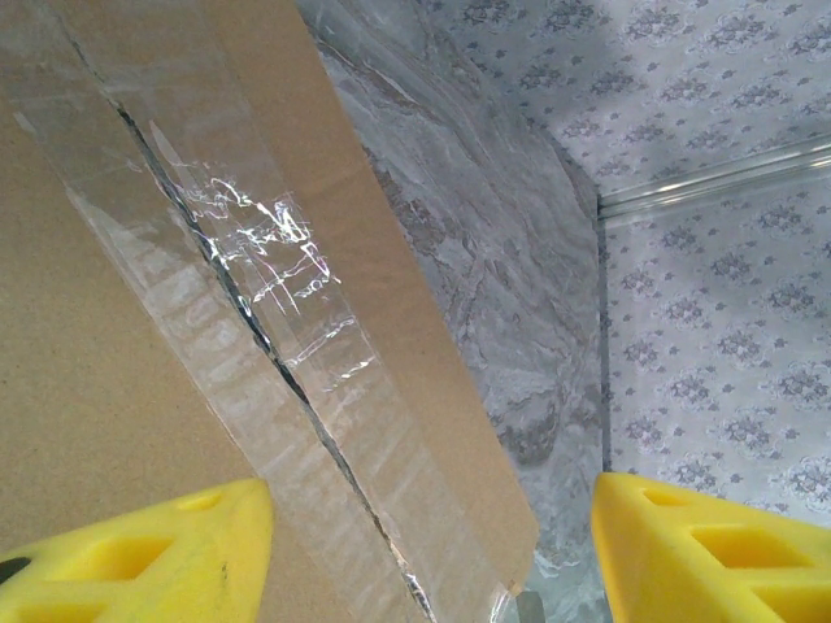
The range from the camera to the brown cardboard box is 4.6 inches.
